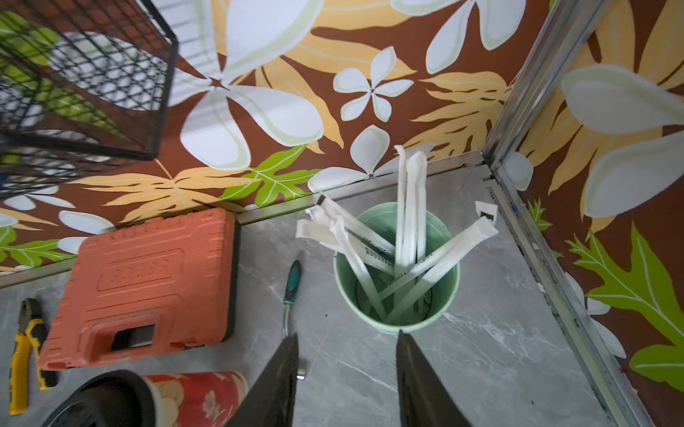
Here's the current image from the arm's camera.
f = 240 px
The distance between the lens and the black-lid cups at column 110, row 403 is 17.0 centimeters.
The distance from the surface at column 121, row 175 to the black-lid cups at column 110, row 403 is 28.9 centimeters.
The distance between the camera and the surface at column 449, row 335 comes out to 30.9 centimeters.
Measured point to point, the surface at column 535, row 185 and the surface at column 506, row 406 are 29.4 centimeters apart.
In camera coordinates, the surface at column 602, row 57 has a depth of 24.7 centimeters.
